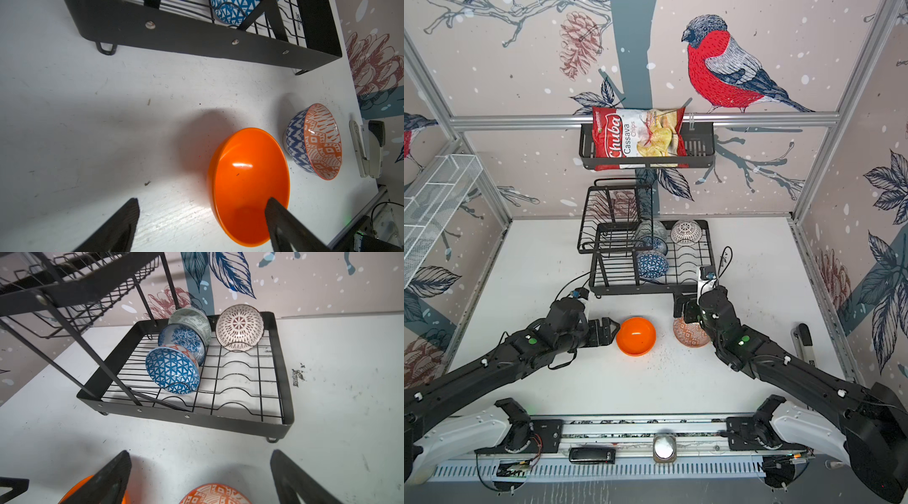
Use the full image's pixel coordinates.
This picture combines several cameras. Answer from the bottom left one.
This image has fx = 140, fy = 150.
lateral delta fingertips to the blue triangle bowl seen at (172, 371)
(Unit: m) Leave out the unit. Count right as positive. -0.059
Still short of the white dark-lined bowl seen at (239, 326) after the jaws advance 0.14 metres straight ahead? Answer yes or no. yes
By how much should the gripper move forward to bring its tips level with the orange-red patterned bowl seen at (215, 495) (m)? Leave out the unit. 0.031
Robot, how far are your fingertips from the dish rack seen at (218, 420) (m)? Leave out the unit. 0.129
